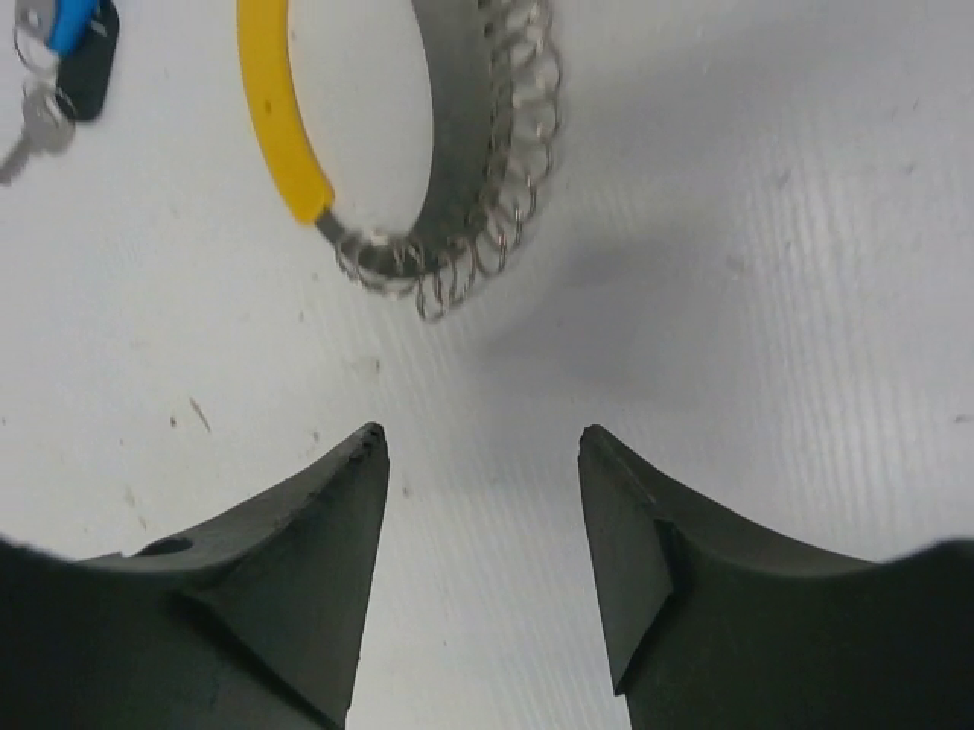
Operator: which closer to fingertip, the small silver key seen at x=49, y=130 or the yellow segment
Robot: the yellow segment
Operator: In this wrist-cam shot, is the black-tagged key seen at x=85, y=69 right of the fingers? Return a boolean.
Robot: false
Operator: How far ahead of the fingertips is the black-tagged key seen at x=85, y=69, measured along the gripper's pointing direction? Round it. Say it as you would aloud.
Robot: six inches
